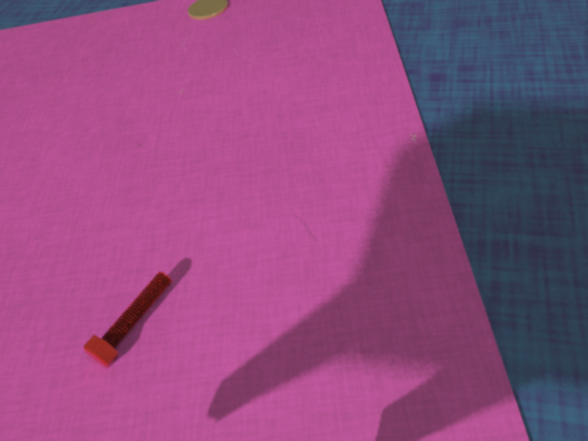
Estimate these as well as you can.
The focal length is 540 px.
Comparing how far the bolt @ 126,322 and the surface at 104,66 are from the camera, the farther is the surface at 104,66.
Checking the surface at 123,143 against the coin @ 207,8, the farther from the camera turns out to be the coin @ 207,8.
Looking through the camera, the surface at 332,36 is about 27 centimeters away.
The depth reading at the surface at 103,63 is 29 centimeters.
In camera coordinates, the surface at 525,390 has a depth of 14 centimeters.
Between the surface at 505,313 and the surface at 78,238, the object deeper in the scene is the surface at 78,238.
